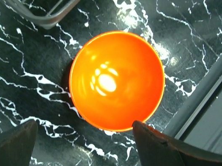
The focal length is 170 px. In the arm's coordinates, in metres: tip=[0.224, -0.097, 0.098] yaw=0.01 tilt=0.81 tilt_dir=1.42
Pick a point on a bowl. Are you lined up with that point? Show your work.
Bowl: pixel (116, 80)
Going straight down, the gripper lands at: (80, 118)
Offset right in the image: about 0.051 m
Offset up in the image: about 0.044 m
Image right, in the arm's axes = (cos(yaw), sin(yaw)) = (cos(0.01), sin(0.01)) = (1.000, 0.010)
Image up, in the arm's axes = (-sin(yaw), cos(yaw)) = (-0.010, 1.000)
Move = offset right * image right + offset up * image up = 0.051 * (1.000, 0.010) + 0.044 * (-0.010, 1.000) = (0.051, 0.045) m
New position = tip + move = (0.224, -0.097) + (0.051, 0.045) = (0.275, -0.052) m
Length of the move = sqrt(0.051^2 + 0.045^2) = 0.068 m
Lined up (within 0.02 m)? 0.068 >= 0.02, so no
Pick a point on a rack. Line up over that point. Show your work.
Rack: pixel (47, 15)
Going straight down, the gripper lands at: (80, 118)
Offset right in the image: about -0.040 m
Offset up in the image: about 0.129 m
Image right, in the arm's axes = (cos(yaw), sin(yaw)) = (cos(0.01), sin(0.01)) = (1.000, 0.010)
Image up, in the arm's axes = (-sin(yaw), cos(yaw)) = (-0.010, 1.000)
Move = offset right * image right + offset up * image up = -0.040 * (1.000, 0.010) + 0.129 * (-0.010, 1.000) = (-0.041, 0.129) m
New position = tip + move = (0.224, -0.097) + (-0.041, 0.129) = (0.183, 0.032) m
Length of the move = sqrt((-0.041)^2 + 0.129^2) = 0.135 m
Already lined up (within 0.02 m)? 0.135 >= 0.02, so no
